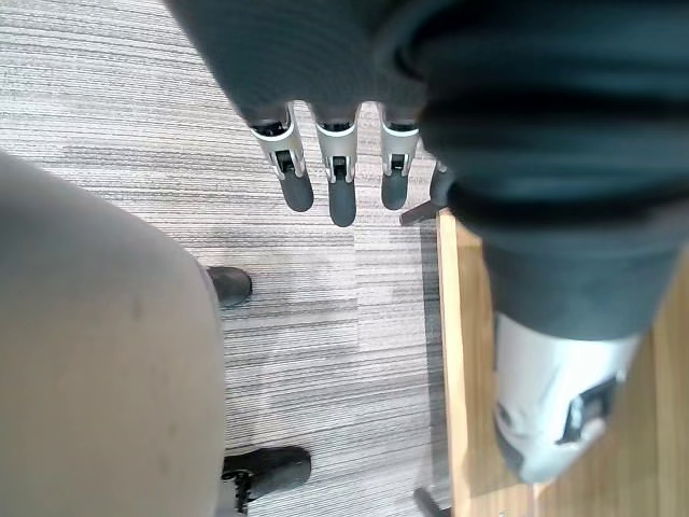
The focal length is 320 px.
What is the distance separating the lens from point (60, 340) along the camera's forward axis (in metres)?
0.09

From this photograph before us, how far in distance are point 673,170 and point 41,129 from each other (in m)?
0.65

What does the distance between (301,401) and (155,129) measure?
48.8 centimetres

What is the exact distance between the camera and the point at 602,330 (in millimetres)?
60

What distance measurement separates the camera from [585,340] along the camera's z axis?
0.207 ft

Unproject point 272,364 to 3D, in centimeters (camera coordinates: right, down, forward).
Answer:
(-13.4, 15.9, 53.8)

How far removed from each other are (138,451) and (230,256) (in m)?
0.44

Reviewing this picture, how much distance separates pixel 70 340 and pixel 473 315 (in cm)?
52.1

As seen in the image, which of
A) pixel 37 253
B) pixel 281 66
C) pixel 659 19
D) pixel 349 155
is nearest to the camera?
pixel 659 19

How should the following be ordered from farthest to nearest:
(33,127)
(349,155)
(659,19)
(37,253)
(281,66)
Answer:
(33,127) → (349,155) → (37,253) → (281,66) → (659,19)

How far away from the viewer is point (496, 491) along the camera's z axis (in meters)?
0.53

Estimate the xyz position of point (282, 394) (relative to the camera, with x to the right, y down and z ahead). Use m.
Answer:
(-0.118, 0.210, 0.542)

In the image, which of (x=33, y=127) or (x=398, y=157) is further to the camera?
(x=33, y=127)

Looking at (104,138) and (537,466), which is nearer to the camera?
(537,466)

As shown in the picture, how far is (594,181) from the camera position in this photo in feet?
0.15

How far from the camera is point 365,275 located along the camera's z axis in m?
0.59

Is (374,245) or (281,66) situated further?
(374,245)

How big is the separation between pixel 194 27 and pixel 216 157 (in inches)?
20.20

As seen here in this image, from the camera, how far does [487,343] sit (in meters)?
0.53

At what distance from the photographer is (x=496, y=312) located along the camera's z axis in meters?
0.07

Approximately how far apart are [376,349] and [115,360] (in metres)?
0.52

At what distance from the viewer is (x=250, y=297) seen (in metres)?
0.53

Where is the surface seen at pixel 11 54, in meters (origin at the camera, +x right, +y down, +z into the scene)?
(-0.474, -0.297, 0.434)
